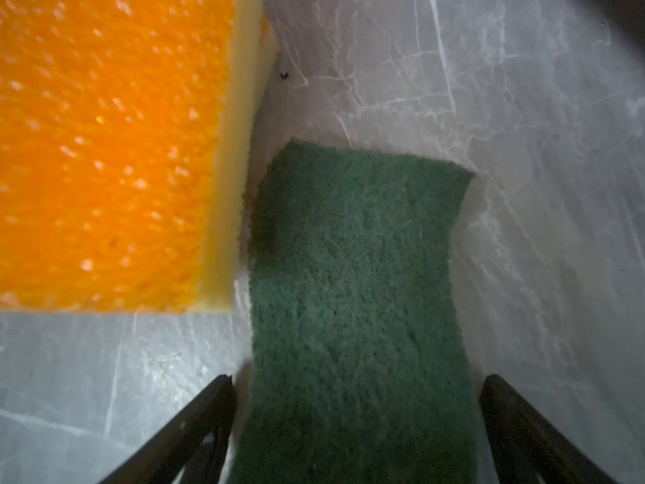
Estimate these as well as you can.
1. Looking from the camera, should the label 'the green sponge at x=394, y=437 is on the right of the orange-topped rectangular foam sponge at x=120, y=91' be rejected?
no
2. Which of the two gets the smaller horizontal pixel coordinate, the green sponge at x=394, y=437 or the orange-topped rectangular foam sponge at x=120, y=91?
the orange-topped rectangular foam sponge
